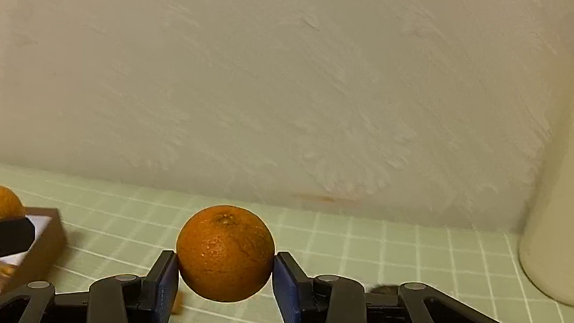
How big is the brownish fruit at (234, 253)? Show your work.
True span ≈ 3.4 cm
Edges: (176, 253), (273, 253)
Apparent span = 273 - 176 = 97 px
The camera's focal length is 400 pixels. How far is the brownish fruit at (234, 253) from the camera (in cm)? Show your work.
Distance = focal length · true span / apparent span = 400 · 3.4 / 97 = 14.0 cm
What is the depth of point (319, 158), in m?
0.451
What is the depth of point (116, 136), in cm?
54.2
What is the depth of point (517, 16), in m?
0.302
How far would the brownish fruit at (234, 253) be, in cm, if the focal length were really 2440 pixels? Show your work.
Distance = focal length · true span / apparent span = 2440 · 3.4 / 97 = 85.5 cm
